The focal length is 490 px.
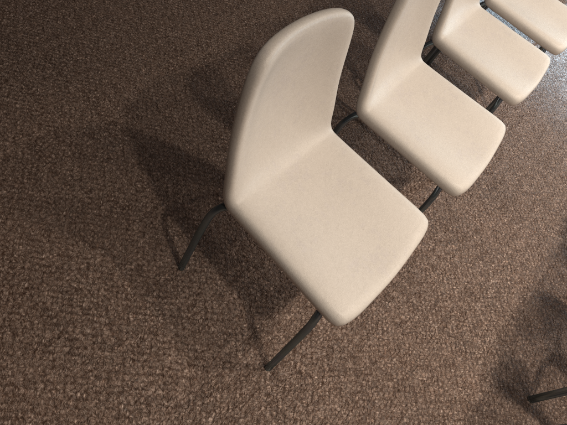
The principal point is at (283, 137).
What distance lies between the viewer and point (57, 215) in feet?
5.12

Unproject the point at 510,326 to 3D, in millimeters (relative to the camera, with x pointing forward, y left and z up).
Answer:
(1827, -856, -711)

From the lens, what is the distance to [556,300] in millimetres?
1965

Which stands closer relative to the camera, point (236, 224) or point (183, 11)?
point (236, 224)

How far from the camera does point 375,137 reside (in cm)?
220

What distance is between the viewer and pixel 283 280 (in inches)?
65.4

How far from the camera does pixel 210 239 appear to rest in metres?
1.67

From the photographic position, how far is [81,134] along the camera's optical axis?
1.76m

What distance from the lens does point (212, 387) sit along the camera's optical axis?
140 centimetres

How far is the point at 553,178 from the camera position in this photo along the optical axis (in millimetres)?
2408

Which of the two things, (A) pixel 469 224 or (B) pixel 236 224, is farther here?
(A) pixel 469 224

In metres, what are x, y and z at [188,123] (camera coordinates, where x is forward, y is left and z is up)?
(1.93, 0.38, 0.06)

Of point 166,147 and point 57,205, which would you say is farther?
point 166,147

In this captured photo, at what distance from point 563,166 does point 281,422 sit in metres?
1.92

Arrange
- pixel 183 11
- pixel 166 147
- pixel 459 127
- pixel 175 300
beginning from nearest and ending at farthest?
pixel 175 300
pixel 459 127
pixel 166 147
pixel 183 11

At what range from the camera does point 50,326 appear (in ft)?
4.49

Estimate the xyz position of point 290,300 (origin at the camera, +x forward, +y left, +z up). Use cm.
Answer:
(163, -3, -55)

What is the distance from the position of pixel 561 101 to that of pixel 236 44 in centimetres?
194

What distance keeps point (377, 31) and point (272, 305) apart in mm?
1680

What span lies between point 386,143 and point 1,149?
60.1 inches

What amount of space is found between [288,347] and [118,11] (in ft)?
5.31

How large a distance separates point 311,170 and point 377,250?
0.29 m

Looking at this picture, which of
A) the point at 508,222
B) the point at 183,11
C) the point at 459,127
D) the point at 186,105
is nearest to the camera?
the point at 459,127
